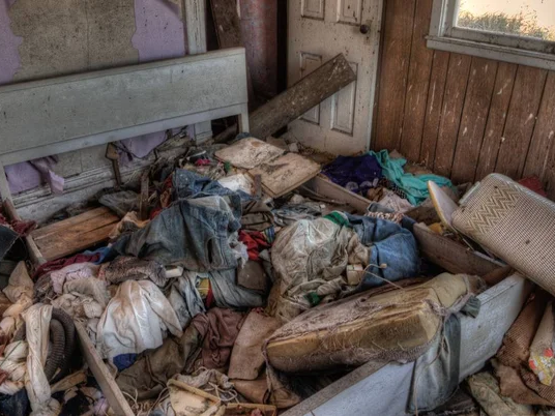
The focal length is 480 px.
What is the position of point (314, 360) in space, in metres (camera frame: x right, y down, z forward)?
(0.15, 0.62, 1.98)

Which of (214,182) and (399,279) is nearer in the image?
(399,279)

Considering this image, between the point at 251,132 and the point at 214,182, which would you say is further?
the point at 251,132

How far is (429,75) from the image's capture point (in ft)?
12.3

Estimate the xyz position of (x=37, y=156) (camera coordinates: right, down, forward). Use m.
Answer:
(-1.63, -0.35, 3.28)

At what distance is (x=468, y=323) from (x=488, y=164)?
1814 mm

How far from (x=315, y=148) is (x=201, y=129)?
1184mm

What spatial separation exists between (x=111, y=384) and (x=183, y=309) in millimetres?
583

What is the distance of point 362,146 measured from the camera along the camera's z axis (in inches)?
173

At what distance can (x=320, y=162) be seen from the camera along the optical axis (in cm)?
453

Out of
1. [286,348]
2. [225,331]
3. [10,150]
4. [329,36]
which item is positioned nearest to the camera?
[286,348]

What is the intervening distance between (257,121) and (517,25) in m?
2.12

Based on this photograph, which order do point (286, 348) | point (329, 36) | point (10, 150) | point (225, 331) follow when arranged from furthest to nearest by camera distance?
point (329, 36)
point (10, 150)
point (225, 331)
point (286, 348)

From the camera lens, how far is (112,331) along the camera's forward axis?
239 centimetres

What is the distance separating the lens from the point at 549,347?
222 cm

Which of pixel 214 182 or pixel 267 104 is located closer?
pixel 214 182

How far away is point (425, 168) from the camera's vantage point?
4020 mm

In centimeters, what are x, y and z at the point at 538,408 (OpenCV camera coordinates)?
(122, 93, 227)

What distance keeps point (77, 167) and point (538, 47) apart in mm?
3307

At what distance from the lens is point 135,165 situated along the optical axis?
3.94 m

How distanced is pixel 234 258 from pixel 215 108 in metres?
1.71

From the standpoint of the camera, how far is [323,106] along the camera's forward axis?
4.54 m

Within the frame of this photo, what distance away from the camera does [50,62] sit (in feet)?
10.8
